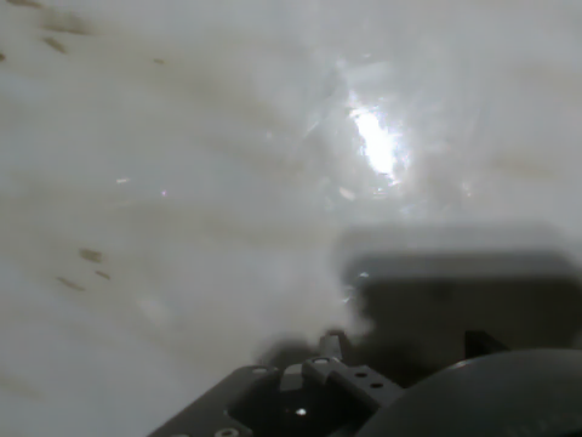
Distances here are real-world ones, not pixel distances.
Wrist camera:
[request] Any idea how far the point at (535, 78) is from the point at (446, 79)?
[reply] approximately 3.6 cm
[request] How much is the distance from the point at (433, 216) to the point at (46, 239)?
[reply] approximately 17.8 cm
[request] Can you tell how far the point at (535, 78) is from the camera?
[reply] approximately 22.9 cm
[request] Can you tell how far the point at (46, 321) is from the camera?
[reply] approximately 26.2 cm
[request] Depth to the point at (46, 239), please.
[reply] approximately 26.2 cm
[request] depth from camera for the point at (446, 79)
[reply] approximately 23.4 cm
